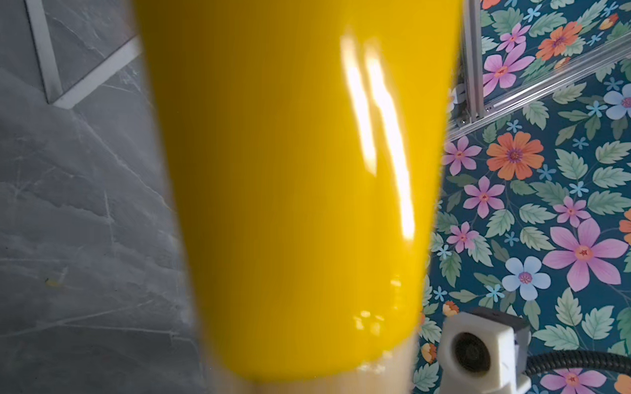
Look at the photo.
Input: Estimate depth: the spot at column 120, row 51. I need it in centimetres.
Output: 22.6 centimetres
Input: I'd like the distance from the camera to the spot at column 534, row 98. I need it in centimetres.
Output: 80.9 centimetres
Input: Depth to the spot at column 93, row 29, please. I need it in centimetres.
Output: 32.3 centimetres
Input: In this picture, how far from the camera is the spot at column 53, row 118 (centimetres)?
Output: 24.9 centimetres
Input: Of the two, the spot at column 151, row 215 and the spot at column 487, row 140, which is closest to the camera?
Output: the spot at column 151, row 215
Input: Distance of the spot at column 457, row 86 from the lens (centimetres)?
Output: 75.8 centimetres
